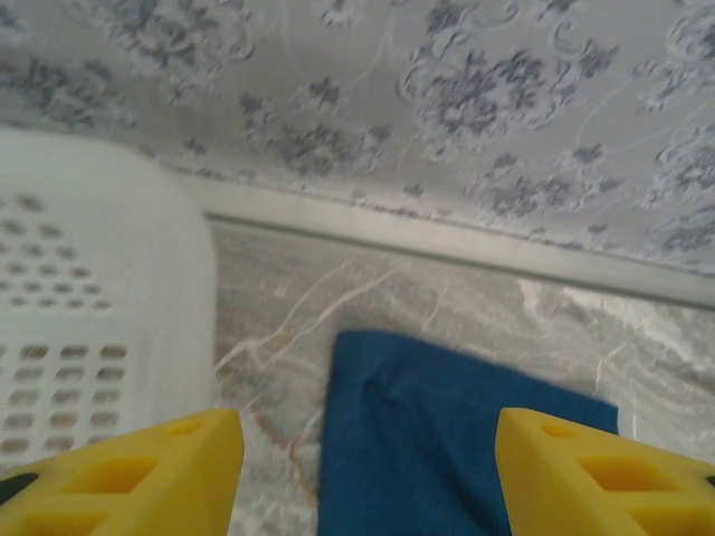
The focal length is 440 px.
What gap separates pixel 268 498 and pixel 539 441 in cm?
16.4

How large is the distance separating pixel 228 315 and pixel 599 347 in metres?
0.210

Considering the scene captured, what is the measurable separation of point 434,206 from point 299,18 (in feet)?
0.441

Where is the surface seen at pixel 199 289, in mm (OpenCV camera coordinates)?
(-44, 6, 117)

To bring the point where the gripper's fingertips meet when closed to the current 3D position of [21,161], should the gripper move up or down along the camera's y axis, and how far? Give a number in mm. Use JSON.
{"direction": "up", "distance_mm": 63}

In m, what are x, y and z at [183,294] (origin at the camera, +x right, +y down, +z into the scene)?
(-0.048, 0.007, 0.116)

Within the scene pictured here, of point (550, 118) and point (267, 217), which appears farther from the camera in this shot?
point (267, 217)

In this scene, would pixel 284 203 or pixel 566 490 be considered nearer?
pixel 566 490

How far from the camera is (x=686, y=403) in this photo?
25.8 cm

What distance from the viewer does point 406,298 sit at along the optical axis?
0.239 metres

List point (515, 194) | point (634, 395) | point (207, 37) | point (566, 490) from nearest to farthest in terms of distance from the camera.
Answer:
1. point (566, 490)
2. point (207, 37)
3. point (515, 194)
4. point (634, 395)

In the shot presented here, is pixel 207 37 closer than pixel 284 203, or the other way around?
pixel 207 37

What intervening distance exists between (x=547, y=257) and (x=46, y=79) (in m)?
0.268

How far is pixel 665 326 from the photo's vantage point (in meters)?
0.269

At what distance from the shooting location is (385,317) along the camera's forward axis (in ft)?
0.766

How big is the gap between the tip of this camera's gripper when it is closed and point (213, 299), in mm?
56

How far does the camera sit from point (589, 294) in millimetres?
264

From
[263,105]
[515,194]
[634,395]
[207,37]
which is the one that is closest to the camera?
[207,37]

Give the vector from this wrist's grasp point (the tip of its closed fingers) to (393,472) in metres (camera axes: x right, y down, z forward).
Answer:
(0.014, 0.064, 0.119)

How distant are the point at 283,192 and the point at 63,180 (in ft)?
0.428

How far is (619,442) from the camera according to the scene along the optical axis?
74 mm

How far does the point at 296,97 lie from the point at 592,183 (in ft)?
0.473

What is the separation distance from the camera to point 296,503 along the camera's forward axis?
0.659 ft

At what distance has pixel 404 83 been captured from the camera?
0.160 meters

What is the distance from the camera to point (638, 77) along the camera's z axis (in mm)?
145

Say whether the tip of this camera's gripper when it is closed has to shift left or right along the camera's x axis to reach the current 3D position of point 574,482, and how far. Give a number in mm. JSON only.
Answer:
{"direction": "right", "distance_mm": 29}

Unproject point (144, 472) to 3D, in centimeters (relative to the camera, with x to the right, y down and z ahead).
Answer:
(-3.6, 3.4, 7.2)
